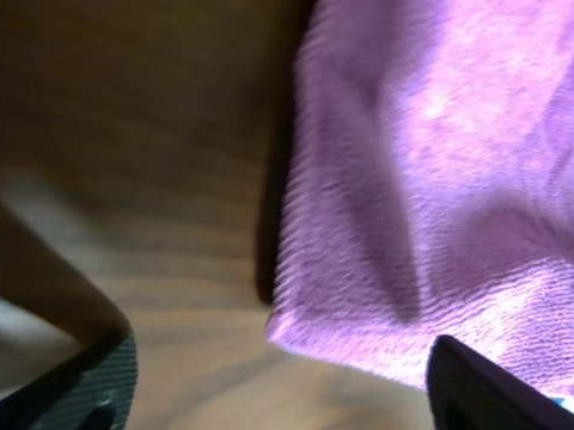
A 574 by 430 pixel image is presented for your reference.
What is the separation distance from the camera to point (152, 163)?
7.8 centimetres

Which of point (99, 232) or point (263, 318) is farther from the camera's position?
point (263, 318)

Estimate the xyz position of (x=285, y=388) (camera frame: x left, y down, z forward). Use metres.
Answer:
(0.001, 0.072, 0.161)

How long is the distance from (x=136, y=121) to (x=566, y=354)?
0.18m

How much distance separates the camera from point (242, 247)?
0.11 m

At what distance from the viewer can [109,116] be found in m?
0.07

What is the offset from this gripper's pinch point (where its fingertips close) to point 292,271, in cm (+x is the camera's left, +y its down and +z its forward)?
(-0.5, -1.8, 1.1)

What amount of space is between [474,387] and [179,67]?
3.19 inches

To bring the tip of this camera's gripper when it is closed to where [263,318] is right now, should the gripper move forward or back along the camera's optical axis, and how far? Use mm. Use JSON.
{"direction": "forward", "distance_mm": 32}

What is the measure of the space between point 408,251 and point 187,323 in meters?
0.07

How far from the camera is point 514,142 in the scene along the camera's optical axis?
0.508 feet

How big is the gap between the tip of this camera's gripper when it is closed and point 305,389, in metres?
0.09

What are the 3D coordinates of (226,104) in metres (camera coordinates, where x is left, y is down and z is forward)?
(0.013, -0.023, 0.082)

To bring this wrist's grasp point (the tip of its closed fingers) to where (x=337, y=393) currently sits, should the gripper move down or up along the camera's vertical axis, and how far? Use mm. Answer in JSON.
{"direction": "down", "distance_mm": 58}

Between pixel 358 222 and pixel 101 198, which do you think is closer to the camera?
pixel 101 198

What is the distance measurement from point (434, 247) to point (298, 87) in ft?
0.25

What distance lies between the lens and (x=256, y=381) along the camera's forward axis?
0.14 meters

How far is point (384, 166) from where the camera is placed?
0.374ft

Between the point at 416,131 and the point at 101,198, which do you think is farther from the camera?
the point at 416,131

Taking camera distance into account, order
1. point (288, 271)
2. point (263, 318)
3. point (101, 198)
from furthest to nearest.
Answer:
point (263, 318) → point (288, 271) → point (101, 198)

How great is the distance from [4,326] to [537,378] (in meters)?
0.18

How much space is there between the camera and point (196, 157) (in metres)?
0.08

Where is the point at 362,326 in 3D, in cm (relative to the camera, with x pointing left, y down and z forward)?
(-2.2, 3.3, 11.5)

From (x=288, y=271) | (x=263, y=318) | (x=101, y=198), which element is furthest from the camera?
(x=263, y=318)

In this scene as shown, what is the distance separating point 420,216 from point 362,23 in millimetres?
65

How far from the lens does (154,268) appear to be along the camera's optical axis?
0.296ft

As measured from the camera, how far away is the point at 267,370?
145mm
